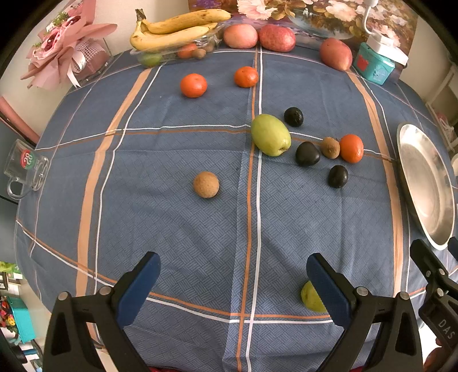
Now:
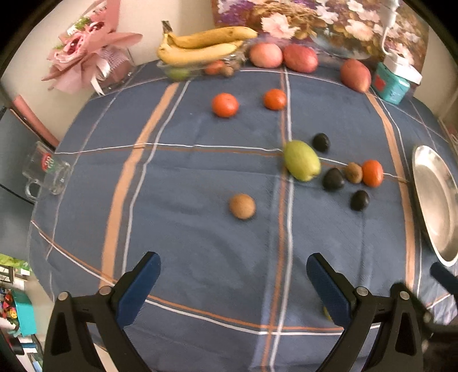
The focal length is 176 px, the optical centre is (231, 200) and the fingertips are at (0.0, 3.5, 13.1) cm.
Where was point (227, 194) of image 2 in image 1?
[192, 173]
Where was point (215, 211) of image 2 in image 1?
[180, 191]
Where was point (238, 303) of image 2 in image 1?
[207, 289]
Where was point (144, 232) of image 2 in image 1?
[113, 219]
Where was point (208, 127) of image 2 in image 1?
[176, 108]
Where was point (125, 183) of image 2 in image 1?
[96, 171]
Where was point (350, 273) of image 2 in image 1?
[330, 256]
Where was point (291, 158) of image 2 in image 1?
[259, 133]
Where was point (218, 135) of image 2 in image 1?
[186, 115]
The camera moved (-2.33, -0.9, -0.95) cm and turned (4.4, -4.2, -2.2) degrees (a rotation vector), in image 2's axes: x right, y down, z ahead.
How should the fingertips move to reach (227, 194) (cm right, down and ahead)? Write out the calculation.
Match in image 1: (192, 173)
Lens distortion: small
Corrected for the turn = (192, 173) rotated by (-4.4, 4.2, 2.2) degrees = (206, 186)
Parallax in x = 206 − 227 = -21 px
Pixels from centre = 206 − 231 = -25 px
Depth = (focal length × move right − pixels from centre × move ahead) / parallax = (176 × (-2.33) − (-25) × (-0.95)) / (-21) = (-410.08 − 23.75) / (-21) = -433.83 / (-21) = 20.7 cm
Right of the camera = (x − centre x) × depth / focal length = (227 − 231) × 20.7 / 176 = -0.5 cm
Down from the camera = (y − centre y) × depth / focal length = (194 − 200) × 20.7 / 176 = -0.7 cm
Offset = (right, down, depth) − fingertips = (-0.5, -0.7, 20.7) − (0.0, 3.5, 13.1) = (-0.5, -4.2, 7.6) cm
Is that point where the fingertips would close? no
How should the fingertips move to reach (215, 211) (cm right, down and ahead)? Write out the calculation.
Match in image 1: (180, 191)
Lens distortion: too large to triangulate
Depth ≈ 19.5 cm
Right of the camera = (x − centre x) × depth / focal length = (215 − 231) × 19.5 / 176 = -1.8 cm
Down from the camera = (y − centre y) × depth / focal length = (211 − 200) × 19.5 / 176 = 1.2 cm
Offset = (right, down, depth) − fingertips = (-1.8, 1.2, 19.5) − (0.0, 3.5, 13.1) = (-1.8, -2.3, 6.4) cm
Is that point where the fingertips would close? no
